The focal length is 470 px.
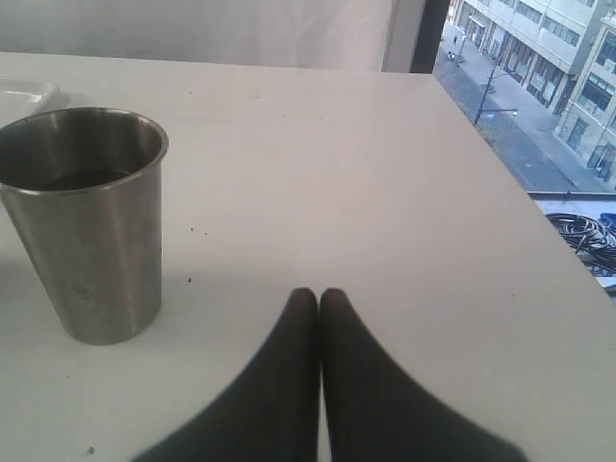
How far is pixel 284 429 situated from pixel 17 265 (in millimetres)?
360

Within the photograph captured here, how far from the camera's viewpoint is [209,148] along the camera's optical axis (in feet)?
1.684

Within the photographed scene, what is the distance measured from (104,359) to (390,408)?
0.890ft

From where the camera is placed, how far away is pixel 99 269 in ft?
0.860

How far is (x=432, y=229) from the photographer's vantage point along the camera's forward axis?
42.3 centimetres

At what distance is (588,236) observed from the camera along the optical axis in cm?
124.3

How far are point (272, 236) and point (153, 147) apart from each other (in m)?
0.149

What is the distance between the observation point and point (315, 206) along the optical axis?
0.439 meters

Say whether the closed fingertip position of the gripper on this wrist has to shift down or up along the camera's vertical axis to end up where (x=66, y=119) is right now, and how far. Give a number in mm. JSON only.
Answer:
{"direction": "up", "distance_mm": 87}

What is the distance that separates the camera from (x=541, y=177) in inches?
74.00

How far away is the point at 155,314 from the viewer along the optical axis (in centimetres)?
32.0

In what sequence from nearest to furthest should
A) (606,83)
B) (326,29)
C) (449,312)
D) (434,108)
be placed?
(449,312)
(434,108)
(326,29)
(606,83)

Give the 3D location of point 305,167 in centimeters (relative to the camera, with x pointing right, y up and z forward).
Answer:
(-0.1, 4.5, 49.3)

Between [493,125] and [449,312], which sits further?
[493,125]

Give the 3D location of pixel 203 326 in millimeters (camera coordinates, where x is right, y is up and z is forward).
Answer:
(-69, -77, 318)

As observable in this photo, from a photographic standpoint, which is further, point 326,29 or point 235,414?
point 326,29

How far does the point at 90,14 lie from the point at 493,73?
1.949 meters

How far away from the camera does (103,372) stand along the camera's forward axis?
0.939 feet

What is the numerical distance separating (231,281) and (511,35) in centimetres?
222.1

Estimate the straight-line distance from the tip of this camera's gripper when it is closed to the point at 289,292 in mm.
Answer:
229

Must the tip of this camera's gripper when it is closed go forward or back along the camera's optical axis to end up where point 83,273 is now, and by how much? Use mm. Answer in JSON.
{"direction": "forward", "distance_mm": 141}

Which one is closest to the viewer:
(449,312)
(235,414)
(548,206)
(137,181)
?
(235,414)

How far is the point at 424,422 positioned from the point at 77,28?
87.1 cm

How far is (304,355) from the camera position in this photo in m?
0.087

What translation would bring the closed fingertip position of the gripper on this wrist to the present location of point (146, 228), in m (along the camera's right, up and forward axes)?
(-0.092, 0.024, 0.149)

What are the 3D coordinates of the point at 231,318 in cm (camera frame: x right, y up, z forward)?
(-5.2, -7.3, 32.5)

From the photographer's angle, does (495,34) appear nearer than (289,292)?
No
